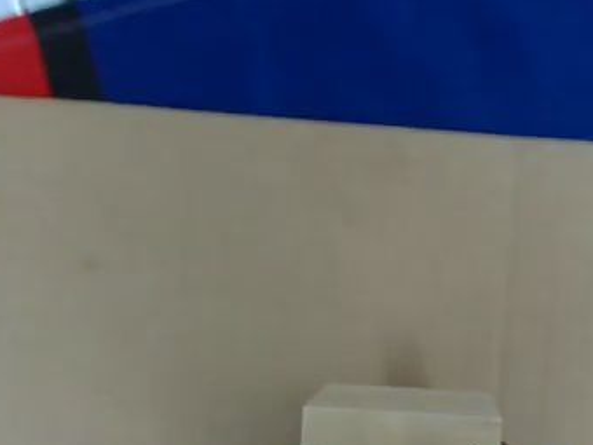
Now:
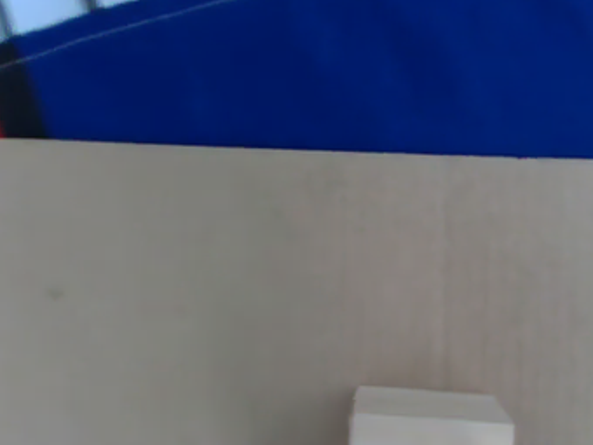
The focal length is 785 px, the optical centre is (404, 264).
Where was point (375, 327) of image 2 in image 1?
[436, 314]
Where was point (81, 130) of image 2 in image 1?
[139, 96]
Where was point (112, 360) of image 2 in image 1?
[159, 337]
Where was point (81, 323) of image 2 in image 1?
[129, 297]
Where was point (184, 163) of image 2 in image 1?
[243, 134]
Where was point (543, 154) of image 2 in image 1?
out of view
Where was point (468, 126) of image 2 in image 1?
[542, 108]
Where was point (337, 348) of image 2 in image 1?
[395, 334]
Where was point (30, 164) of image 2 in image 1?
[85, 130]
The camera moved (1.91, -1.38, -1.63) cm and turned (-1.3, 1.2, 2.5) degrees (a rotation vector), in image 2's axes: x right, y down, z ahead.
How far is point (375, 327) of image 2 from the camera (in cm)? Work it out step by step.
Match in image 1: (436, 314)
Lens distortion: small
With the camera's turn undone = (436, 314) rotated by (1.3, -1.2, -2.5) degrees = (421, 295)
Parallax in x = 421 - 375 = 46 px
Pixels from centre = 421 - 404 = 17 px
Depth = (focal length · move right - pixels from centre · move ahead) / parallax = (785 · 1.91 - 17 · (-1.63)) / 46 = (1499.35 - (-27.71)) / 46 = 1527.06 / 46 = 33.2 cm
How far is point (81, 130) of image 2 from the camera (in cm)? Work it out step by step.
Match in image 1: (139, 96)
Lens distortion: small
With the camera's turn undone = (139, 96) rotated by (1.3, -1.2, -2.5) degrees = (112, 88)
Parallax in y = 88 - 130 = -42 px
Pixels from centre = 88 - 264 = -176 px
Depth = (focal length · move down - pixels from centre · move ahead) / parallax = (785 · (-1.38) - (-176) · (-1.63)) / (-42) = (-1083.3 - 286.88) / (-42) = -1370.18 / (-42) = 32.6 cm
